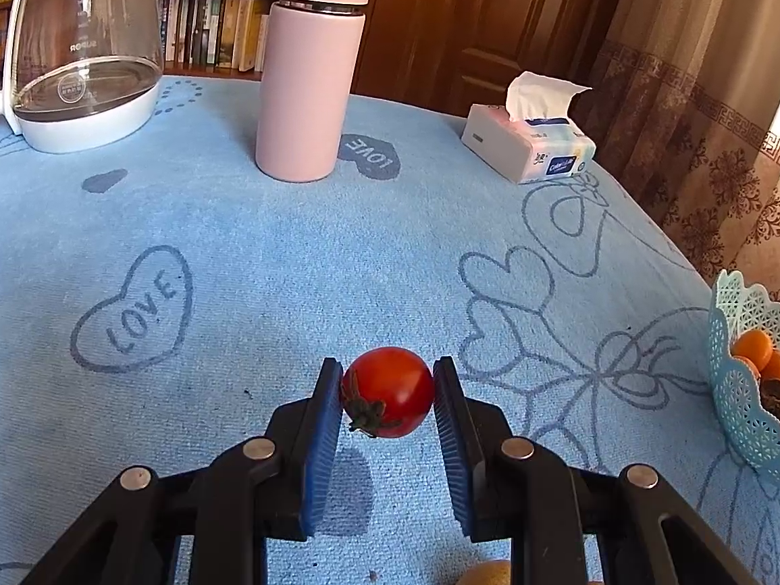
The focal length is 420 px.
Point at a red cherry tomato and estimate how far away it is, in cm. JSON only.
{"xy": [390, 392], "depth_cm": 10.9}
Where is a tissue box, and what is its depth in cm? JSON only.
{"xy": [530, 142], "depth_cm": 35.3}
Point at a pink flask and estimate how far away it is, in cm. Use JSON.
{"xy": [315, 67], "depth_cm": 24.0}
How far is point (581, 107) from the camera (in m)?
0.98
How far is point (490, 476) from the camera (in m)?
0.07
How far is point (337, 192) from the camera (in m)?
0.29
